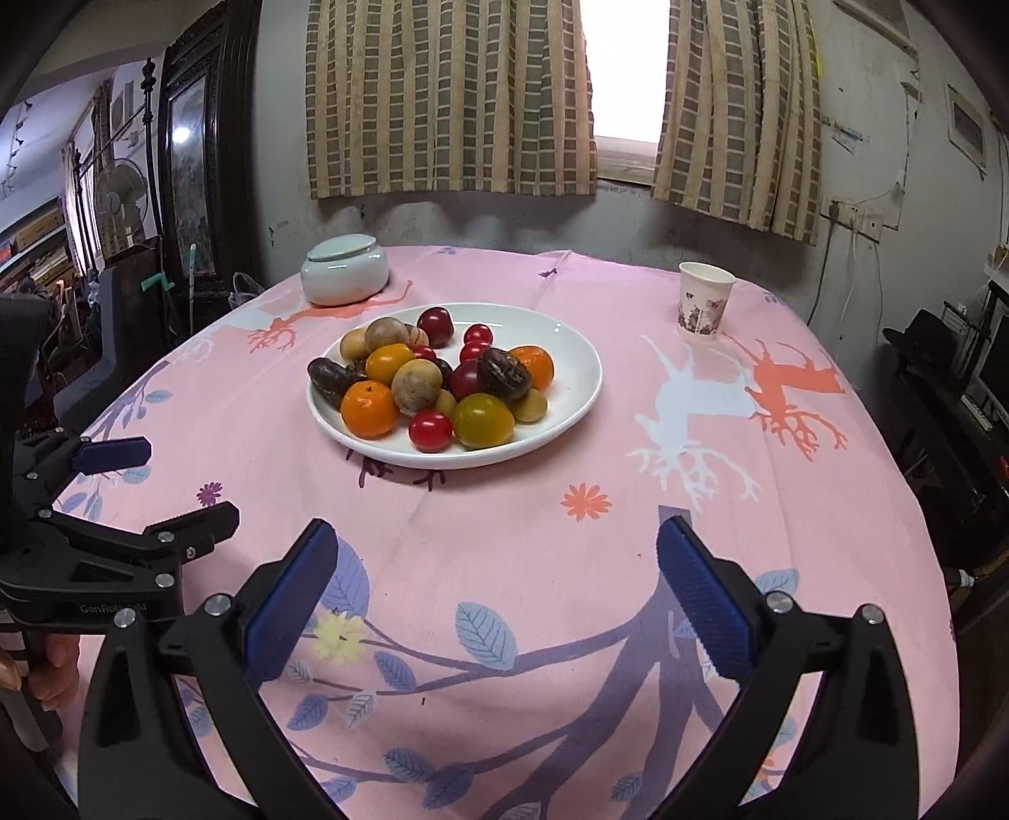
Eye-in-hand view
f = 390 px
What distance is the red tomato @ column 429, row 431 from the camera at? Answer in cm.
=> 26.6 cm.
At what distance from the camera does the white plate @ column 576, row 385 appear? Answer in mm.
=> 335 mm.
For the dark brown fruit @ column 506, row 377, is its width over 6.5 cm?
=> No.
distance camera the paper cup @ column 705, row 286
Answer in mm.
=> 378 mm.
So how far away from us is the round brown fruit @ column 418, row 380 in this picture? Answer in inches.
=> 10.6 in.
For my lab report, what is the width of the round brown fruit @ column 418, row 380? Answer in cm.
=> 3.7 cm.
